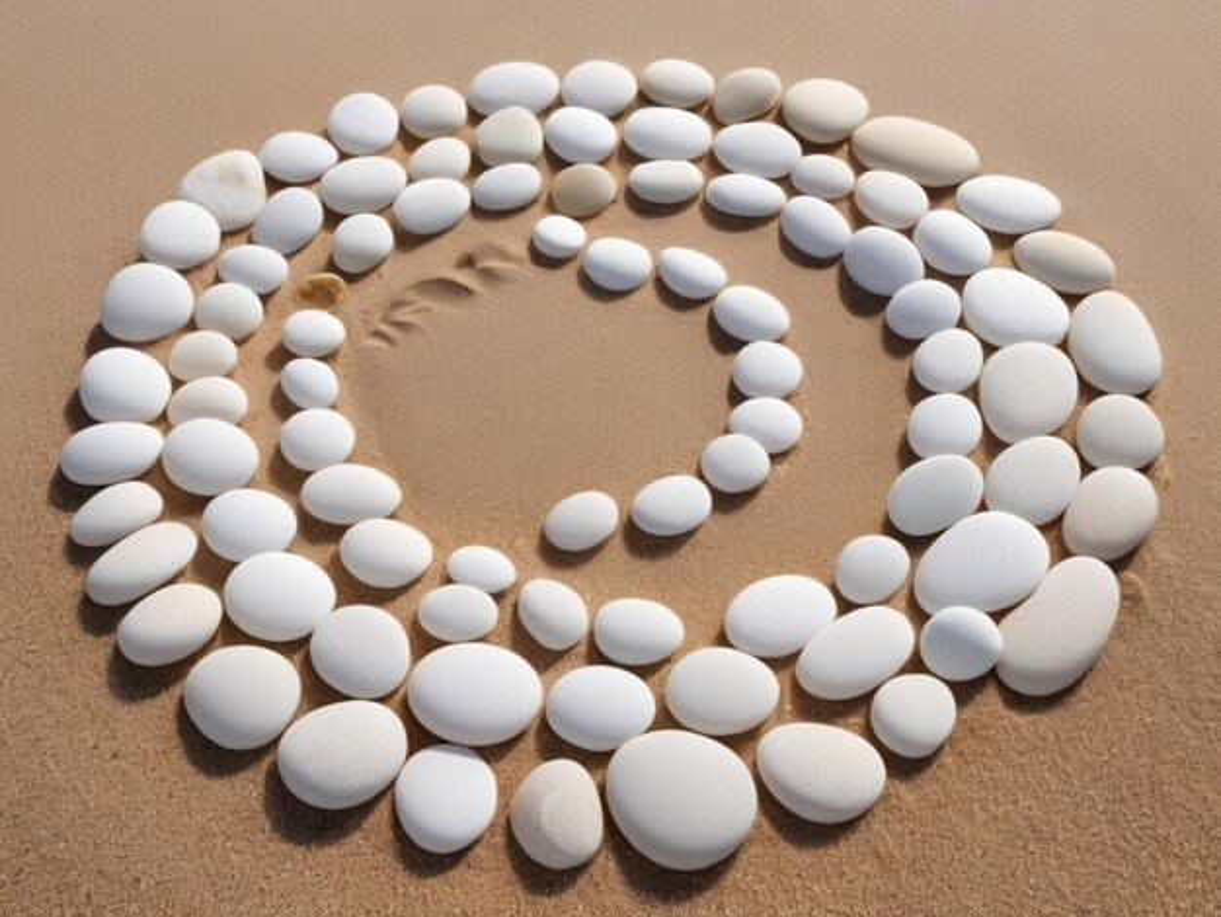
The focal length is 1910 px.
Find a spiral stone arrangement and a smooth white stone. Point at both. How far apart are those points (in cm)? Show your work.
Spiral stone arrangement: at (708, 693), depth ≈ 64.2 cm
Smooth white stone: at (681, 798), depth ≈ 61.5 cm
Difference in the image plane ≈ 3.2 cm
Depth difference = 64.2 - 61.5 = 2.7 cm
Straight-line distance = sqrt(difference in the image plane^2 + depth difference^2) = sqrt(3.2^2 + 2.7^2) = 4.2 cm
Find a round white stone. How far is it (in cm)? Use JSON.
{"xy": [340, 752], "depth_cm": 62.8}
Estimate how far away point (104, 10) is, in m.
0.876
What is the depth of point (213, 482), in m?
0.698
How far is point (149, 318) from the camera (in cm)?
74.2
